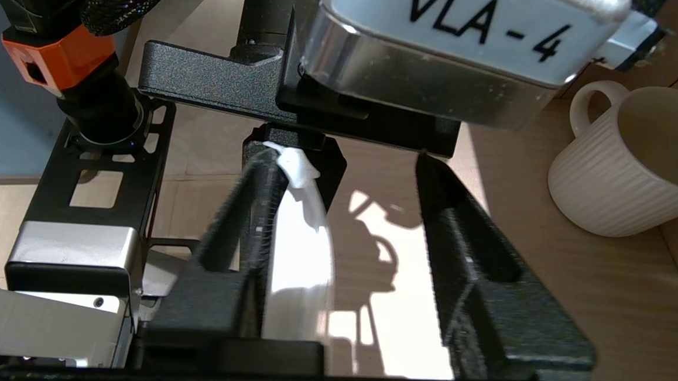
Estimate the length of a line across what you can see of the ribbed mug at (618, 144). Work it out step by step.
Physical size ~ 13.1 cm
Edges: (618, 83), (618, 237)
Apparent size = 237 - 83 = 154 px
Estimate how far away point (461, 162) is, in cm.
37.4
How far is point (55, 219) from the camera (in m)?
0.497
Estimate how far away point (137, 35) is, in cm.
179.5
